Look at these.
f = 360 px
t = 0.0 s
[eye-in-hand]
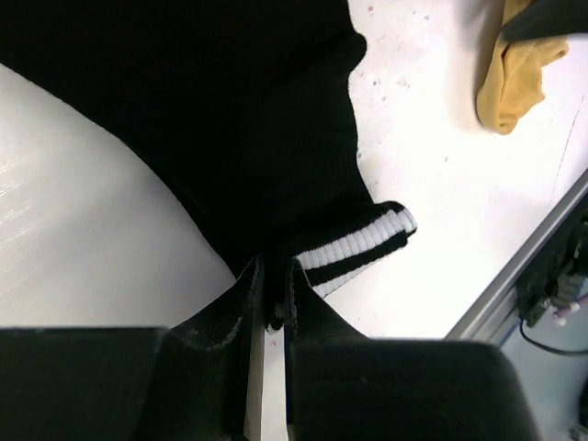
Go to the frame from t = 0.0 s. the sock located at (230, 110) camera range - 5.2 in.
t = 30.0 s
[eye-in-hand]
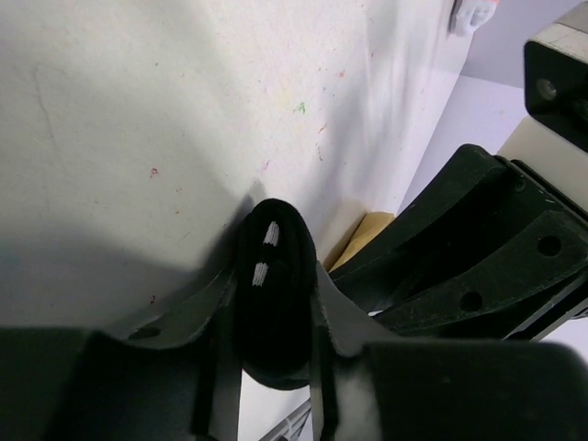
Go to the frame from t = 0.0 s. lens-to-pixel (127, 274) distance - 5.1 in.
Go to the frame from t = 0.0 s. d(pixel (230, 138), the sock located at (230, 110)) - 0.4 in.
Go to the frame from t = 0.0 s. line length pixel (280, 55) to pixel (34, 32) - 3.0 in.
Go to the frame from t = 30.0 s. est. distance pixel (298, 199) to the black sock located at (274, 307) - 3.1 in.
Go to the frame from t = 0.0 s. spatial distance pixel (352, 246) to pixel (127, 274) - 3.4 in.
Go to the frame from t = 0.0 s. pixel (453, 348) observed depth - 1.3 in.
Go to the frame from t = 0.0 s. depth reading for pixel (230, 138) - 5.3 in.
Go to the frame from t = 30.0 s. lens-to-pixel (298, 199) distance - 7.4 in.
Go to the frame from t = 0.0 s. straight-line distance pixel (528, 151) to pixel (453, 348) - 12.0 in.
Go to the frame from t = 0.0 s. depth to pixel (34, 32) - 3.8 in.
